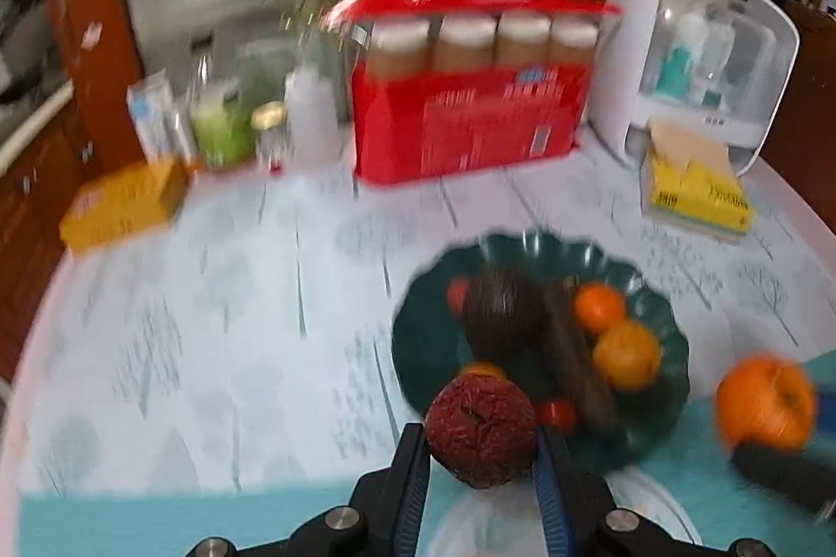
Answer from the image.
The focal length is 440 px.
### If the dark red wrinkled fruit at pixel (481, 429) is to end up where the yellow tissue pack at pixel (697, 188) is now, must it go right or left in the camera view?
right

### If a cloth were dragged sideways across the view toward the left, which would be the final one it met, the dark red wrinkled fruit at pixel (481, 429) or the yellow tissue pack at pixel (697, 188)?
the dark red wrinkled fruit

